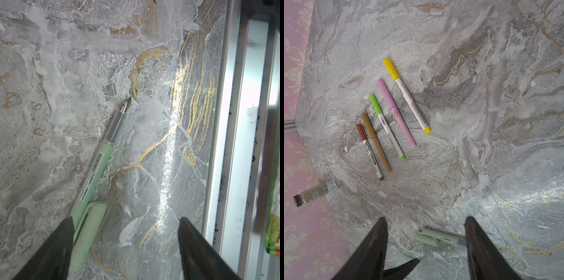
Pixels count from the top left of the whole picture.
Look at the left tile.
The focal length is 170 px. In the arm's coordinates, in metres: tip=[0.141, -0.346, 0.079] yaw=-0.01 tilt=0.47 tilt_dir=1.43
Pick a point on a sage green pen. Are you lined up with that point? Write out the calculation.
Sage green pen: pixel (95, 170)
Going straight down, the gripper lands at: (120, 188)
Error right in the image ≈ -0.021 m
Error up in the image ≈ 0.018 m
Image right, in the arm's axes = (cos(yaw), sin(yaw)) = (cos(-0.01), sin(-0.01)) = (1.000, -0.010)
Image up, in the arm's axes = (-sin(yaw), cos(yaw)) = (0.010, 1.000)
Move = error right * image right + error up * image up = -0.021 * (1.000, -0.010) + 0.018 * (0.010, 1.000) = (-0.021, 0.018) m
Goal = tip + move = (0.141, -0.346) + (-0.021, 0.018) = (0.120, -0.328) m
Distance to move = sqrt((-0.021)^2 + 0.018^2) = 0.028 m
Lined up (within 0.02 m)? 0.028 >= 0.02, so no
